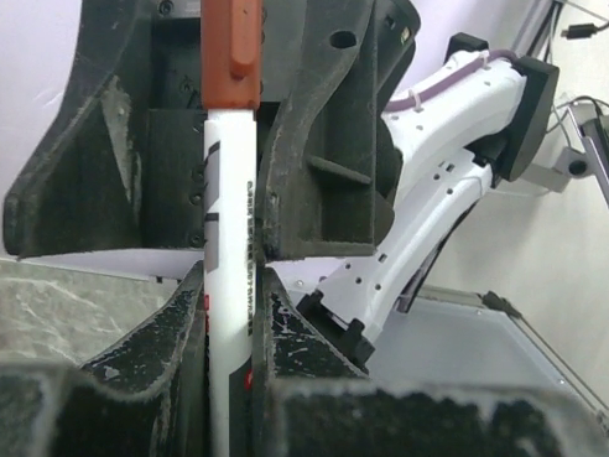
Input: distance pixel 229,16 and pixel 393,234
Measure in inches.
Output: 16.3 inches.
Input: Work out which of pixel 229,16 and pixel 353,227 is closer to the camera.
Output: Pixel 229,16.
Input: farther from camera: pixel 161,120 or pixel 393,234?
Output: Pixel 393,234.
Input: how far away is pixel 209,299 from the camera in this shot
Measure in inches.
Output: 4.2 inches.
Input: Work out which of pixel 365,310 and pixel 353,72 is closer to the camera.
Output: Pixel 353,72.
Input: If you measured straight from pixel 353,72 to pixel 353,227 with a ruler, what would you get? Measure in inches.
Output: 1.9 inches.
